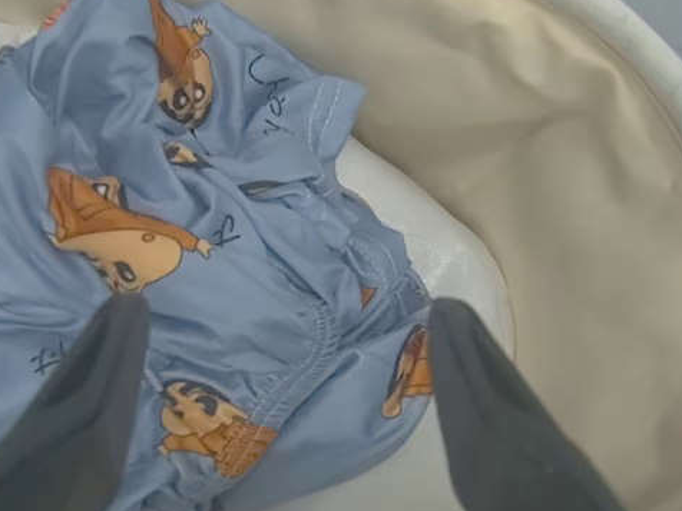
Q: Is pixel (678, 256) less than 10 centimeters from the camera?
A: No.
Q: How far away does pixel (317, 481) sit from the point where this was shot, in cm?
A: 25
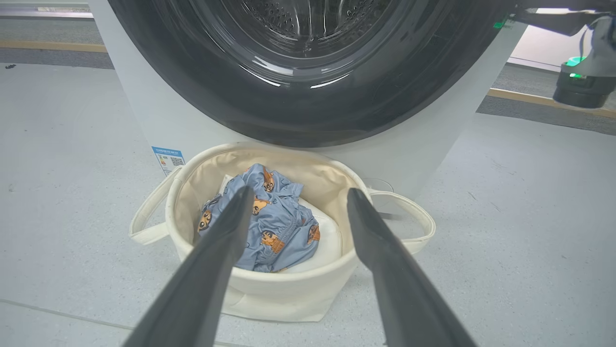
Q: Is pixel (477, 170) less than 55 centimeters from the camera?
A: No.
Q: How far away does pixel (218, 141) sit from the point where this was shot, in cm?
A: 48
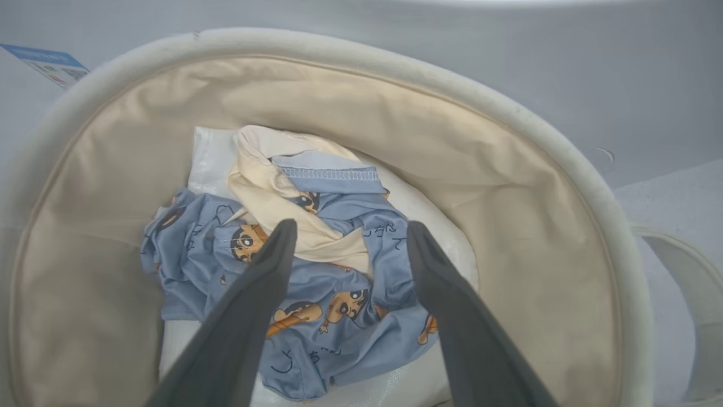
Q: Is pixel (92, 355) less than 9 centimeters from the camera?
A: No.
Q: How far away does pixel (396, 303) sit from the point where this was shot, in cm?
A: 20
